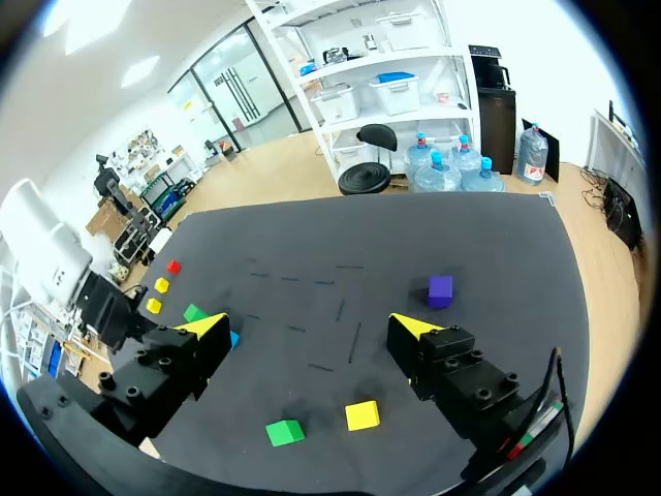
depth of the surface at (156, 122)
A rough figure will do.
117 inches

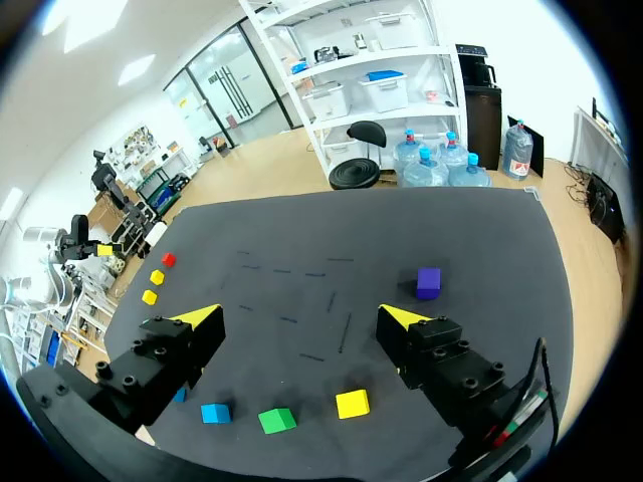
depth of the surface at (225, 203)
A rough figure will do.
26 inches

